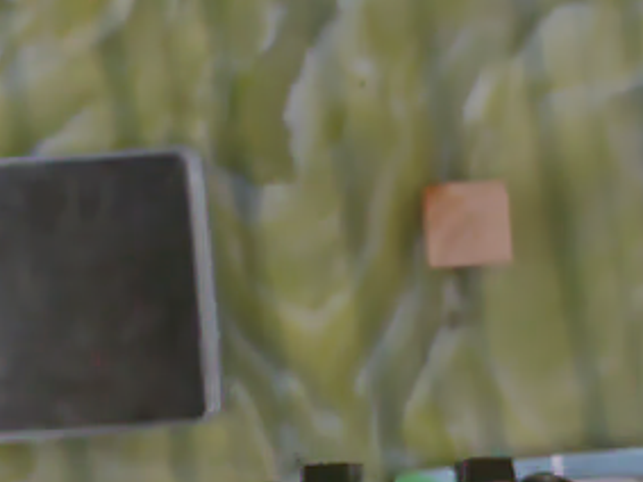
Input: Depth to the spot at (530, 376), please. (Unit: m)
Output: 0.387 m.
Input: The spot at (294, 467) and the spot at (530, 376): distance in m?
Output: 0.096 m.
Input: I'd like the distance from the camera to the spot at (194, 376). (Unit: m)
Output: 0.385 m.
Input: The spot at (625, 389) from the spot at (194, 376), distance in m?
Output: 0.163 m.
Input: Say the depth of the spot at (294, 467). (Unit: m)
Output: 0.395 m.
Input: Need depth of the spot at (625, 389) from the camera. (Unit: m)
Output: 0.385 m.
